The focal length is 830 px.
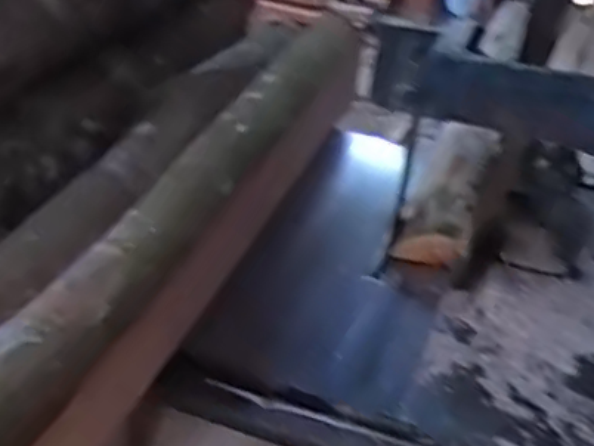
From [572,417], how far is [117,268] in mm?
550

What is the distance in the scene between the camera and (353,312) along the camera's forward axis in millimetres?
1095

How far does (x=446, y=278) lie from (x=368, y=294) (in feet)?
0.38

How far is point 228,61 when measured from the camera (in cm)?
139.2

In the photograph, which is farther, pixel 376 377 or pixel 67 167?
pixel 67 167

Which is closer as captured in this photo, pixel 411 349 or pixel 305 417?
pixel 305 417

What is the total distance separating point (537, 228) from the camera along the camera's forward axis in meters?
1.20

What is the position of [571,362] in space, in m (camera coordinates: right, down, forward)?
(0.347, 0.177, 1.033)

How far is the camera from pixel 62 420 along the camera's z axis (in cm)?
75.7

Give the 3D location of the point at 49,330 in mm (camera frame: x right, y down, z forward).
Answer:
(-234, 102, 786)

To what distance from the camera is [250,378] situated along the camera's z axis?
38.34 inches

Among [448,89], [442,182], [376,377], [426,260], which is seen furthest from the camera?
[442,182]

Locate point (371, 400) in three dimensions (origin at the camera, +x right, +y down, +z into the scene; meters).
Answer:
(0.087, 0.208, 0.956)

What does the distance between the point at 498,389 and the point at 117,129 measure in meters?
0.69

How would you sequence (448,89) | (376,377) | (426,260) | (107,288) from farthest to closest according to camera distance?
(426,260) → (376,377) → (107,288) → (448,89)

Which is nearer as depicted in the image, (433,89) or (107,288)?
(433,89)

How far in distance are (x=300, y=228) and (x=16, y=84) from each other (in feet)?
1.58

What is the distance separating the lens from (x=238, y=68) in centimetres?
136.5

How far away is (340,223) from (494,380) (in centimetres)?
33.8

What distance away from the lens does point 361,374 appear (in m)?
0.99

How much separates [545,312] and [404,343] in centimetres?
20.7

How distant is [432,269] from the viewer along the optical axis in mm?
1170

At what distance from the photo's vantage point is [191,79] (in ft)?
4.26
